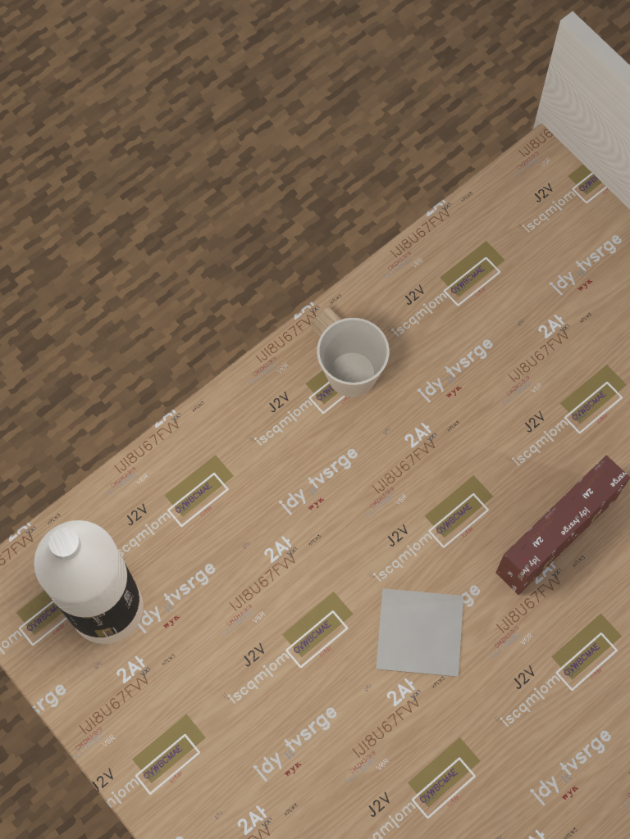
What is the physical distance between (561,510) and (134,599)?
0.501 meters

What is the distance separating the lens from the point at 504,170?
200.4cm

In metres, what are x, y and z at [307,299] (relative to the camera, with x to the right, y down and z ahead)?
(-0.015, -0.233, 2.958)

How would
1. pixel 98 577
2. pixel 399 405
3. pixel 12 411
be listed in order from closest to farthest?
pixel 98 577 < pixel 399 405 < pixel 12 411

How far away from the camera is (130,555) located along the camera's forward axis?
1.837m

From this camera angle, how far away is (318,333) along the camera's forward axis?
1916mm

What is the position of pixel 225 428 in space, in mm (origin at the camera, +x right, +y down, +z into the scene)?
(-110, 11, 1889)

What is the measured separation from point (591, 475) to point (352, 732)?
0.408 metres

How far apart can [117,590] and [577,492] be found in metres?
0.540

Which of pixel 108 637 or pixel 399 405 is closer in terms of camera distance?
pixel 108 637

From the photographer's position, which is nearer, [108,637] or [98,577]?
[98,577]

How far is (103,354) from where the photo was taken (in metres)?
2.924

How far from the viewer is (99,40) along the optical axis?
10.344 feet

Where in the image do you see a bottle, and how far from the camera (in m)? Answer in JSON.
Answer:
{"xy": [89, 581], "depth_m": 1.568}

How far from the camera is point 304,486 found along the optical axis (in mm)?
1864

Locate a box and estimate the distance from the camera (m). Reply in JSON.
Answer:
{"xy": [562, 524], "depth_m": 1.750}

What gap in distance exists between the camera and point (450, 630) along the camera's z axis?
180.1 centimetres

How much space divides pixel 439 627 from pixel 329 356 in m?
0.360

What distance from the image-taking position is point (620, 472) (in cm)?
177.0
